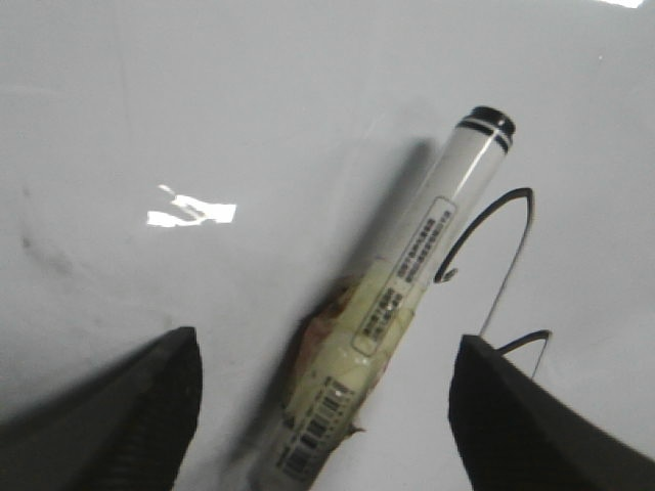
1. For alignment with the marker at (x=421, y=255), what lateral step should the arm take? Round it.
Just about 2 cm to the right.
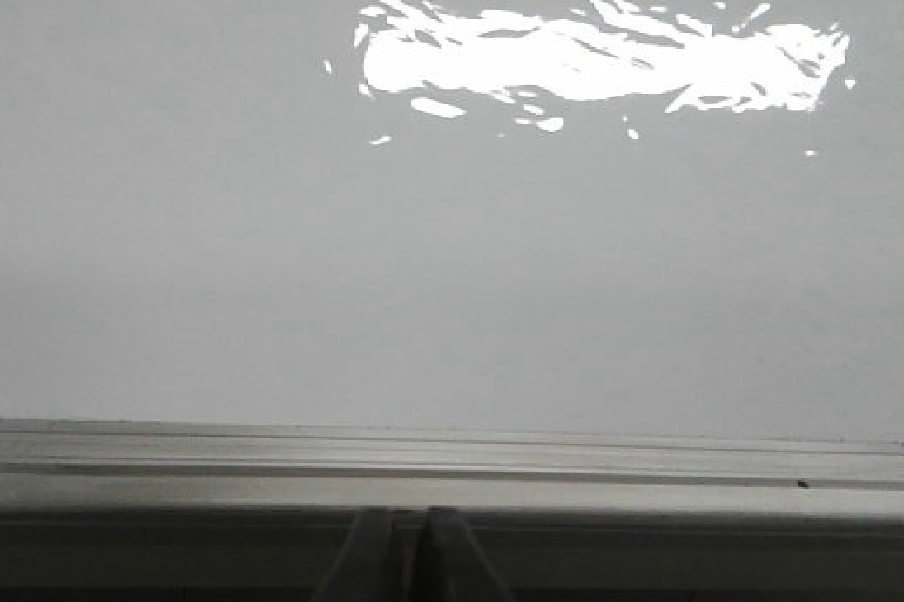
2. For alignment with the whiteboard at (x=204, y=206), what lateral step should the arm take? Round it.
Just about 4 cm to the left.
